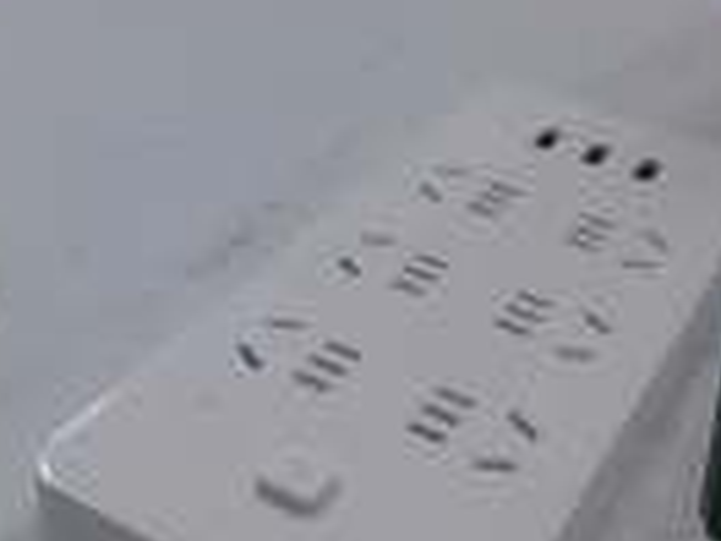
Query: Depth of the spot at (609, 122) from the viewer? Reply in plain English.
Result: Roughly 13.8 inches.
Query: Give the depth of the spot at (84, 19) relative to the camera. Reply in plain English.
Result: It's roughly 17.9 inches from the lens.
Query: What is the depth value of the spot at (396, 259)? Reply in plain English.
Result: Close to 11.0 inches.
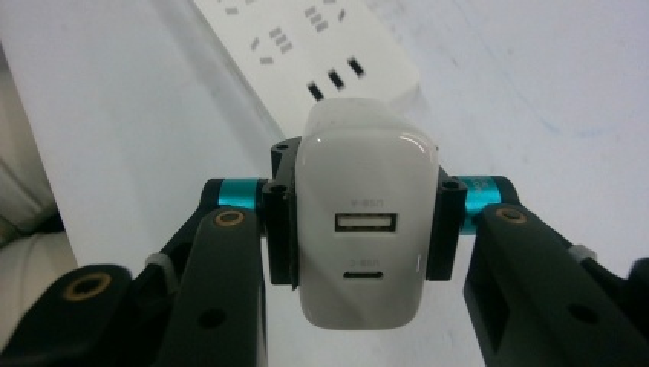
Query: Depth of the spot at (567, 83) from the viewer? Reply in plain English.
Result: Roughly 8.6 inches.
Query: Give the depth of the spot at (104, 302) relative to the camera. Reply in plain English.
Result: It's roughly 2.1 inches from the lens.
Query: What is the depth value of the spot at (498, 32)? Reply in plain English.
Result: Close to 9.0 inches.
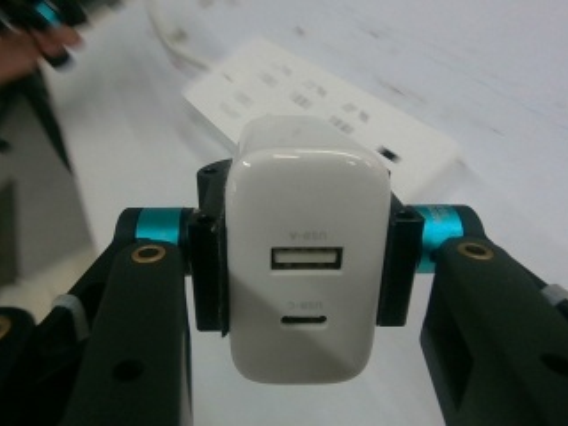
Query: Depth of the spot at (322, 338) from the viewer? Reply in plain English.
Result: Roughly 3.6 inches.
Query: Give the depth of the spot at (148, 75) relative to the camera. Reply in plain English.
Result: It's roughly 16.5 inches from the lens.
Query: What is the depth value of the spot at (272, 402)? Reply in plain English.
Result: Close to 8.1 inches.
